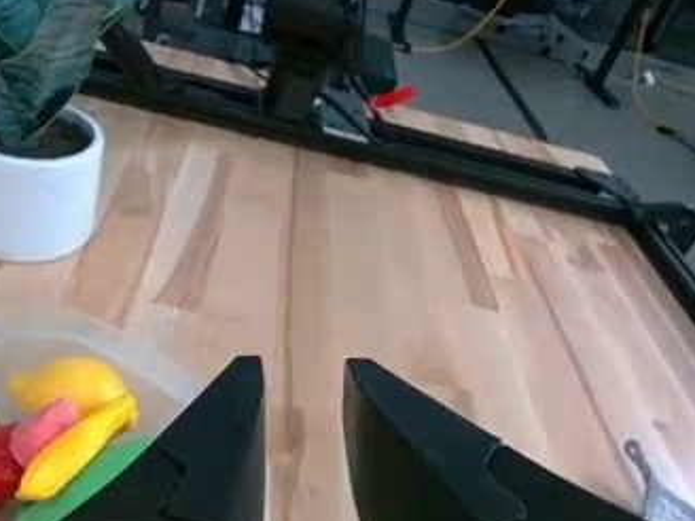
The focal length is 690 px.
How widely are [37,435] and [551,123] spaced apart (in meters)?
3.747

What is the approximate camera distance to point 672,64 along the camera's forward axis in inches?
189.53

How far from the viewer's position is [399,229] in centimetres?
60.0

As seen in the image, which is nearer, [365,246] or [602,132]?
[365,246]

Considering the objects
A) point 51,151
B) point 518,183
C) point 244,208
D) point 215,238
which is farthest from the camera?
point 518,183

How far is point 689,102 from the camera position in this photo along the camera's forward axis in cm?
476.9

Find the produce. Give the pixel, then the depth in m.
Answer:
[39,445], 0.264 m

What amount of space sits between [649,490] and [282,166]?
38.3 cm

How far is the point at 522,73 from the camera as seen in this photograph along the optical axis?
4.411 m

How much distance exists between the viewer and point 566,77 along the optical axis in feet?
15.099

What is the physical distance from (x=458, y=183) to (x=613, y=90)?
13.938 ft

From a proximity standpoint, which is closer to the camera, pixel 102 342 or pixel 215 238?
pixel 102 342

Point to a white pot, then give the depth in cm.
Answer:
[22,176], 38.4 cm

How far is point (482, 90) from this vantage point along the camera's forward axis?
380.8 cm

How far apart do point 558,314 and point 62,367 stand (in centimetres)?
38.9

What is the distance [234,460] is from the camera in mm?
70

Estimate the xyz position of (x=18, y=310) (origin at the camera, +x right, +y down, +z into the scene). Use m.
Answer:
(-0.191, 0.029, 0.381)

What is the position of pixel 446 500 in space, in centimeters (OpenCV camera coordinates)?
(1.0, 2.5, 7.3)

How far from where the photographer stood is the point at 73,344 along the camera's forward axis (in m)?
0.326
